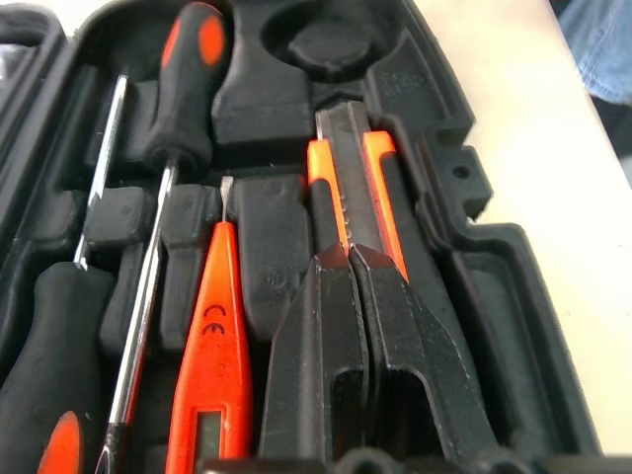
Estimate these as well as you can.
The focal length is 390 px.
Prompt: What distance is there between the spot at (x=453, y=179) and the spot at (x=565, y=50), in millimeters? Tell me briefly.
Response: Going straight from the spot at (x=453, y=179) to the spot at (x=565, y=50) covers 131 millimeters.

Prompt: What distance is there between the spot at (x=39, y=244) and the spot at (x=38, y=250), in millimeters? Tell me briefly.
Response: Going straight from the spot at (x=39, y=244) to the spot at (x=38, y=250) covers 2 millimeters.

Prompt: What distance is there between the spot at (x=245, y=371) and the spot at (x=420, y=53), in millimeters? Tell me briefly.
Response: Going straight from the spot at (x=245, y=371) to the spot at (x=420, y=53) covers 127 millimeters.

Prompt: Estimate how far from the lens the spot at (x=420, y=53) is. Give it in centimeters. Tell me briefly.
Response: Along the camera's viewing axis, the spot at (x=420, y=53) is 14.5 centimeters out.

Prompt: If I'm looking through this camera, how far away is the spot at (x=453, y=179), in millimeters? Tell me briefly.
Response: The z-distance from the camera to the spot at (x=453, y=179) is 110 millimeters.

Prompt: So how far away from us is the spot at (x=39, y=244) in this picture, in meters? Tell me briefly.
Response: The spot at (x=39, y=244) has a depth from the camera of 0.115 meters.

